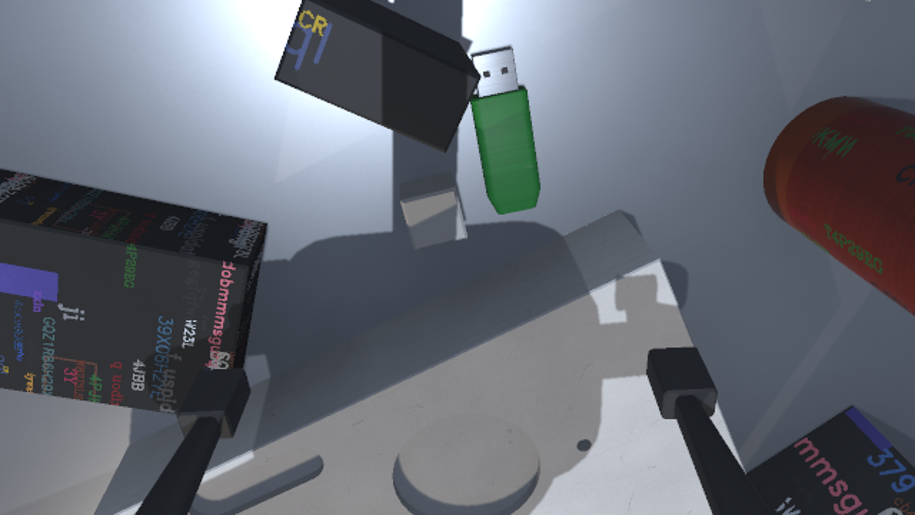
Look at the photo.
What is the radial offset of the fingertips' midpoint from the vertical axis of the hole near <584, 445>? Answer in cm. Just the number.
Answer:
7.2
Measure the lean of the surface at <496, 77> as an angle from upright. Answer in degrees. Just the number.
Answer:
90
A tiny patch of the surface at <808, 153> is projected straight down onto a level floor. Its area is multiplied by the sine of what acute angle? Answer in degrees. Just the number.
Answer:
0
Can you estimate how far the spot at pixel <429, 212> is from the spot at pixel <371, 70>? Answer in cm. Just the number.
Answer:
6.3
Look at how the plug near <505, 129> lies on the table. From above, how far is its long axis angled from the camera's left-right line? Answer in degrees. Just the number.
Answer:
79
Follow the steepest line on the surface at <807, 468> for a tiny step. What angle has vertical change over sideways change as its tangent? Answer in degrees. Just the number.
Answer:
90
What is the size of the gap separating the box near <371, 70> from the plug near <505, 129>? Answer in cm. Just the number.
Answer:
0.4
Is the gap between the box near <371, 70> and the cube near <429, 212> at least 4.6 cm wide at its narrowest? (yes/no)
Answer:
no
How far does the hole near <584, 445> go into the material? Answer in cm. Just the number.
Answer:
0.4
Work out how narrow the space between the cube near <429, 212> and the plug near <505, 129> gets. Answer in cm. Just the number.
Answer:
0.9
